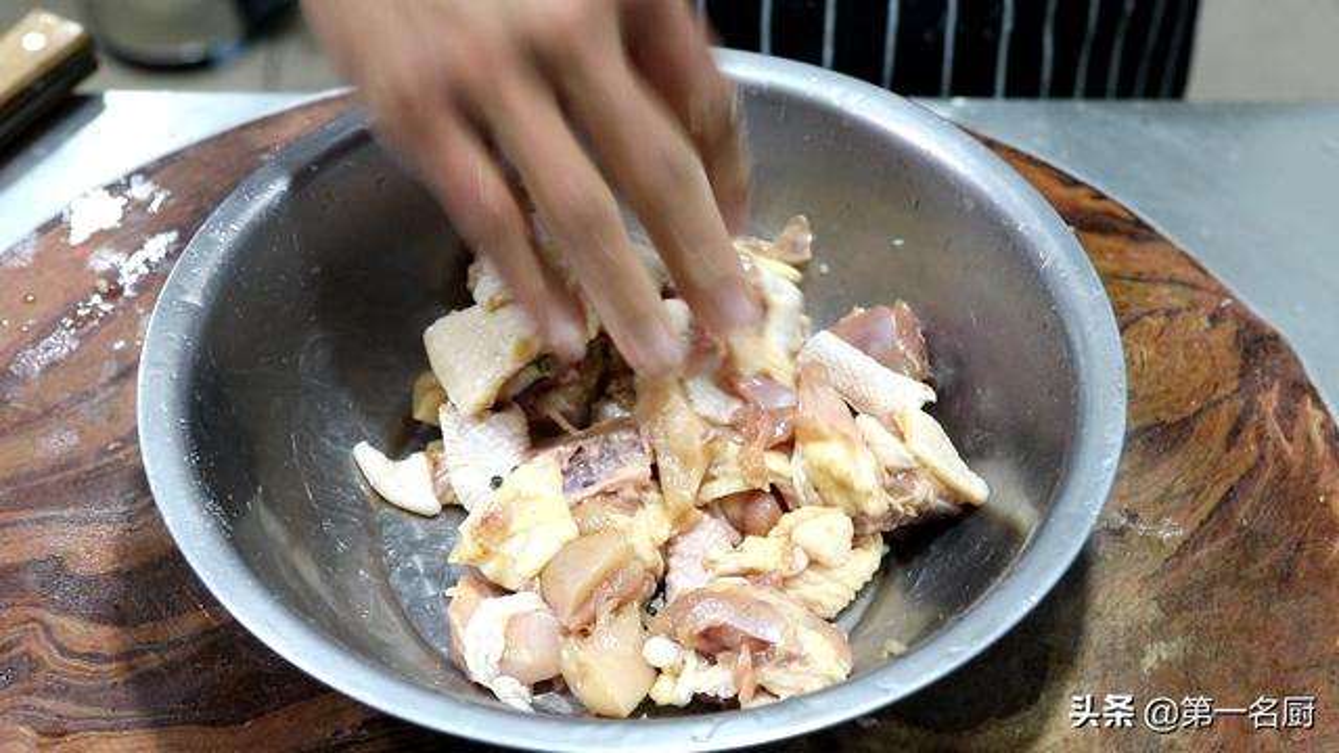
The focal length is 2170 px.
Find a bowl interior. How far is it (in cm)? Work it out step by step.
Position in the image: (402, 266)
Edges: (176, 408), (1072, 333)
Span in the image = sqrt((1072 - 176)**2 + (408 - 333)**2) = 899 px
Real span ~ 27.1 cm
Distance from the camera = focal length * real span / span in the image = 2170 * 27.1 / 899 = 65.4 cm
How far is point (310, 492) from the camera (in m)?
0.65
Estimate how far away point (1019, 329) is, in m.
0.64
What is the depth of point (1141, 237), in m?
0.72
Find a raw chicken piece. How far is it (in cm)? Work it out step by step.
Position in the image: (758, 634)
Edges: (668, 605), (850, 668)
Span in the image = sqrt((850 - 668)**2 + (668 - 605)**2) = 193 px
Real span ~ 5.3 cm
Distance from the camera = focal length * real span / span in the image = 2170 * 5.3 / 193 = 59.6 cm
